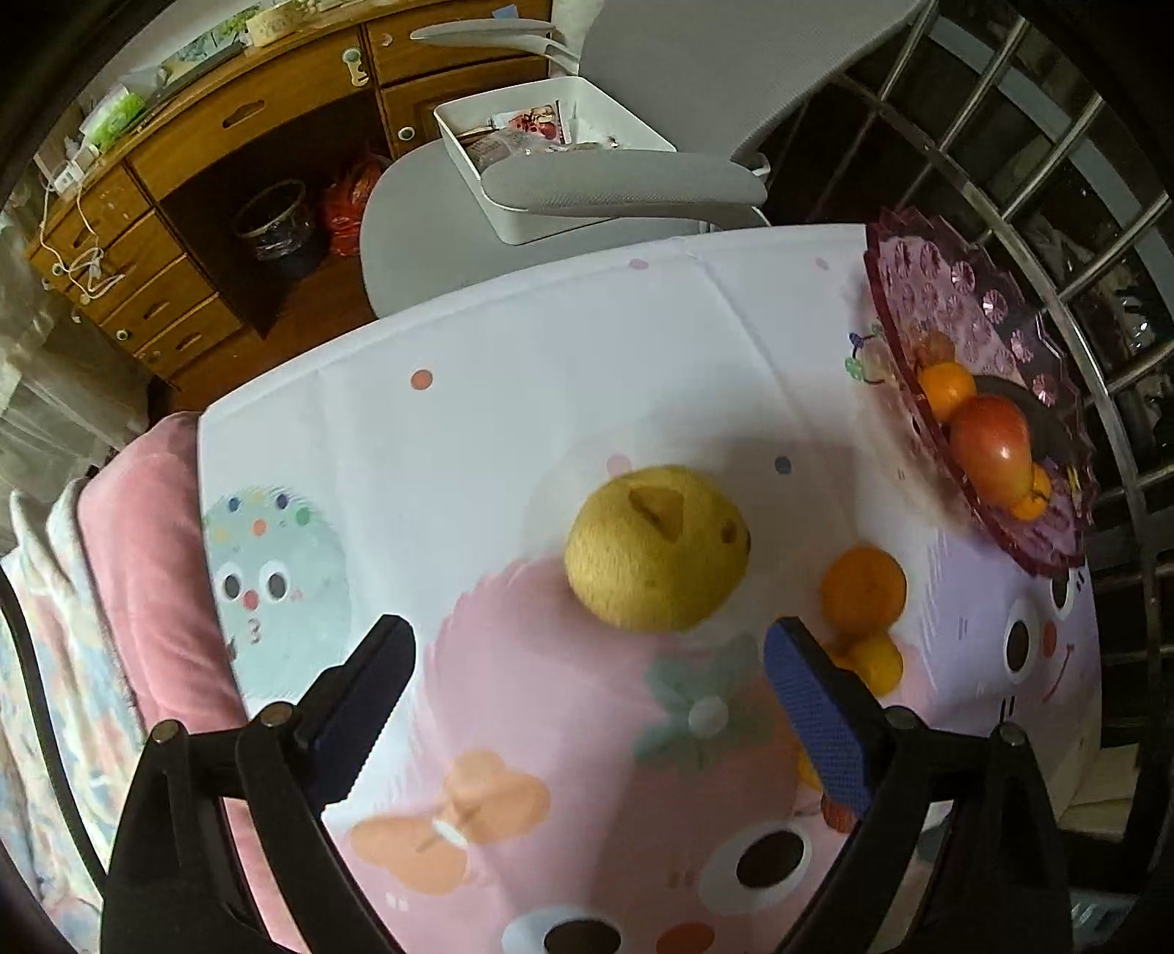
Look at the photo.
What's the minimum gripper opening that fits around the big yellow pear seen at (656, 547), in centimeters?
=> 6.7 cm.
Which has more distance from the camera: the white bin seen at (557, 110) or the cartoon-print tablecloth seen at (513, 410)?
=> The white bin.
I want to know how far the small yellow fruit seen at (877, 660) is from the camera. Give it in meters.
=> 0.180 m.
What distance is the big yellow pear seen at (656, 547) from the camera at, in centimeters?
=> 15.5 cm.
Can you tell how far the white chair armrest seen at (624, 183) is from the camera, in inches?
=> 10.0 in.
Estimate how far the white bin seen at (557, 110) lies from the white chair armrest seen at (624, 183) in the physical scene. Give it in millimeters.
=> 480 mm.
